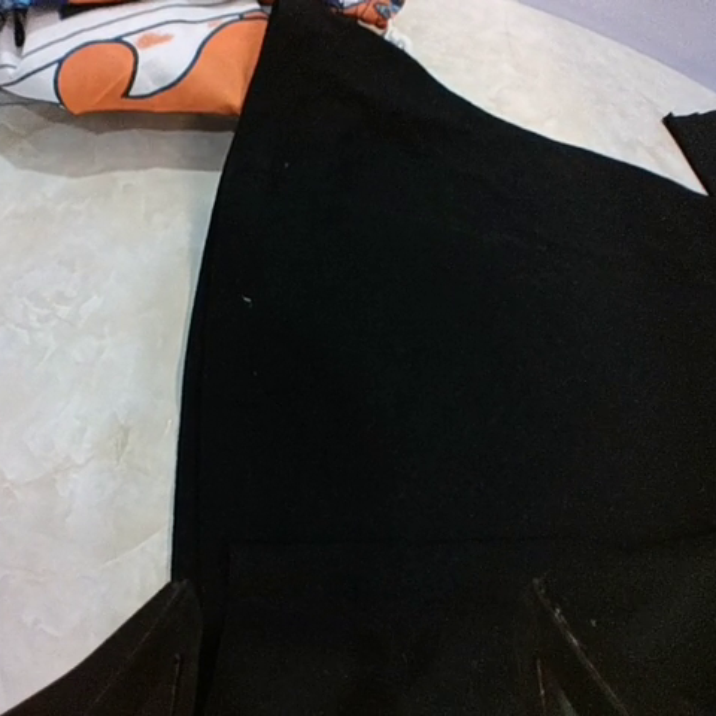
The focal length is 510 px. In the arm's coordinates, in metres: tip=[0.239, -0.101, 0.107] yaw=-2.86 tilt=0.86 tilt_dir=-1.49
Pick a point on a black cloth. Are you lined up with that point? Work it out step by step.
Black cloth: pixel (476, 331)
Going straight down, the gripper lands at: (297, 585)
Gap right in the image ≈ 0.084 m
Gap up in the image ≈ 0.118 m
Image right, in the arm's axes = (cos(yaw), sin(yaw)) = (cos(-2.86), sin(-2.86)) = (-0.961, -0.278)
Image up, in the arm's axes = (-sin(yaw), cos(yaw)) = (0.278, -0.961)
Move = gap right * image right + gap up * image up = 0.084 * (-0.961, -0.278) + 0.118 * (0.278, -0.961) = (-0.048, -0.137) m
Goal = tip + move = (0.239, -0.101) + (-0.048, -0.137) = (0.191, -0.238) m
Distance to move = sqrt((-0.048)^2 + (-0.137)^2) = 0.145 m
Lined up (within 0.02 m)? 0.145 >= 0.02, so no
